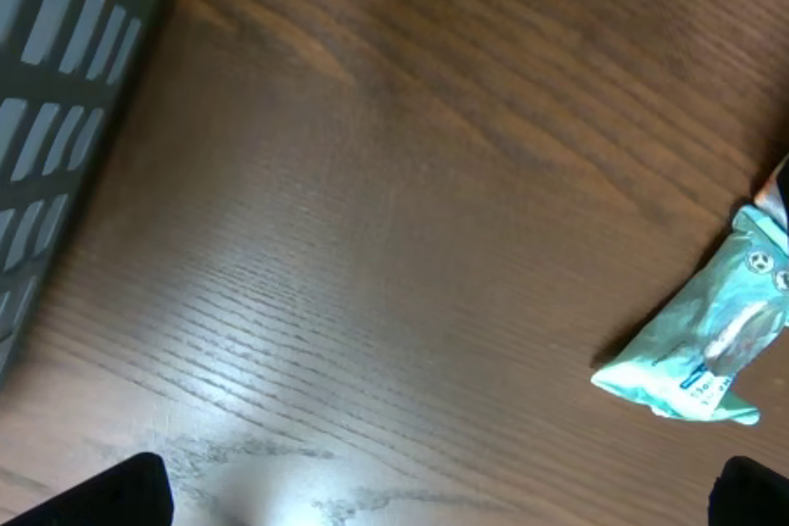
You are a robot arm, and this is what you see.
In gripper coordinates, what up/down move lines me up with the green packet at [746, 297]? down by 0.057m
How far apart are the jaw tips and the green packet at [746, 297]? 0.246m
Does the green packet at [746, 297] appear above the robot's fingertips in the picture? yes
